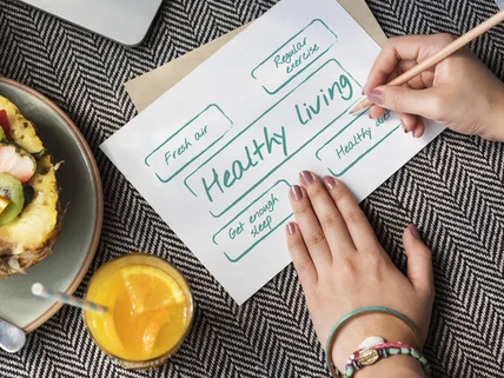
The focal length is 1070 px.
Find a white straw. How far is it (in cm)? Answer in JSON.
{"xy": [66, 299], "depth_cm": 82.2}
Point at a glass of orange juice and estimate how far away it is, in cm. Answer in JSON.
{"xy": [139, 310], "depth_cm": 86.6}
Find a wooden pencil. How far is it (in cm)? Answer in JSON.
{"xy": [451, 48], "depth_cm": 87.1}
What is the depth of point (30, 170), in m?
0.824
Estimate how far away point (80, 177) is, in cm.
88.8
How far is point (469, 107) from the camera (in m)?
0.905
